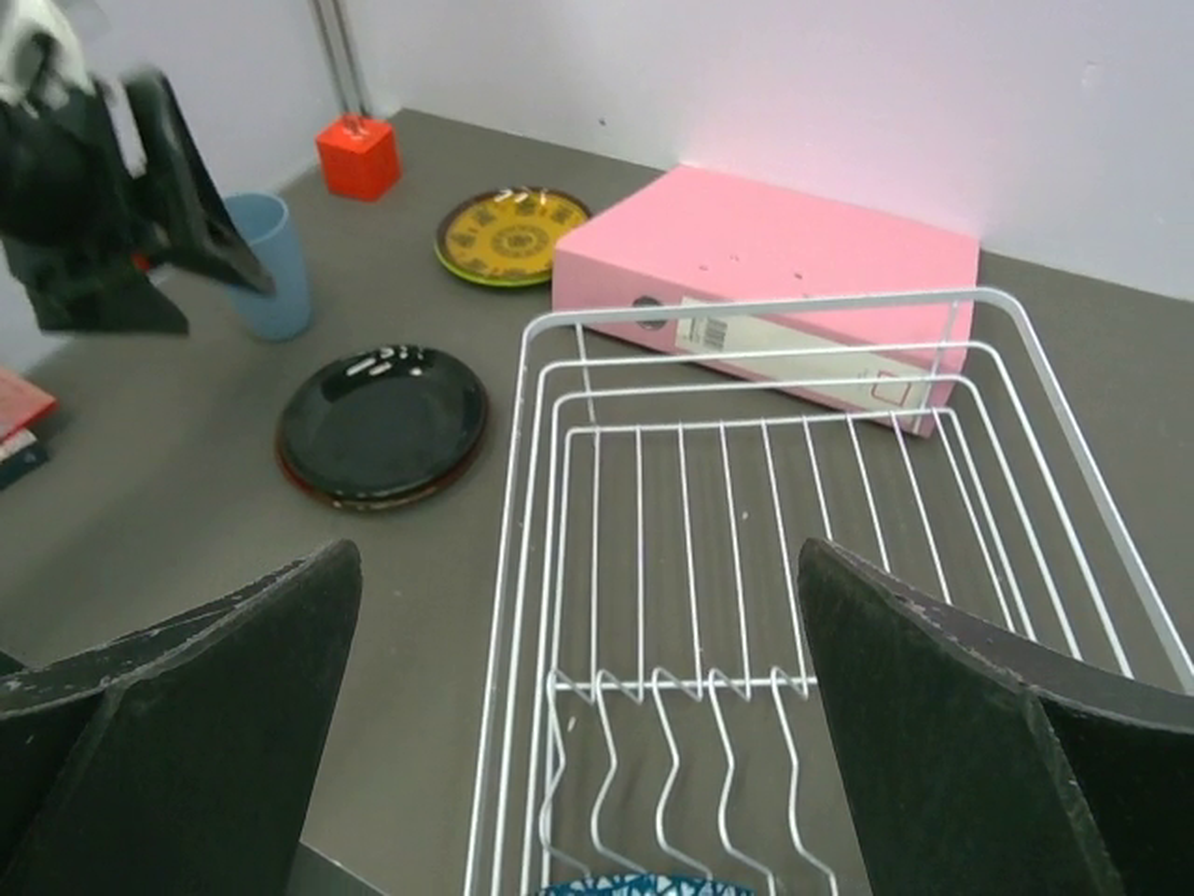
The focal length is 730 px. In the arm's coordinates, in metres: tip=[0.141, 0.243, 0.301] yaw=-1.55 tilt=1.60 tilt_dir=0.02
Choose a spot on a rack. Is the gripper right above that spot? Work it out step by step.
Rack: pixel (765, 486)
Going straight down, the gripper lands at: (595, 876)
Offset right in the image ≈ 0.121 m
Offset up in the image ≈ 0.246 m
Image right, in the arm's axes = (cos(yaw), sin(yaw)) = (cos(-1.55), sin(-1.55)) = (0.021, -1.000)
Image up, in the arm's axes = (-sin(yaw), cos(yaw)) = (1.000, 0.021)
Move = offset right · image right + offset up · image up = 0.121 · (0.021, -1.000) + 0.246 · (1.000, 0.021) = (0.249, -0.116) m
Target = tip + move = (0.141, 0.243) + (0.249, -0.116) = (0.390, 0.127) m
Length of the move = √(0.249² + (-0.116)²) = 0.275 m
Lined up (within 0.02 m)? 0.275 ≥ 0.02, so no
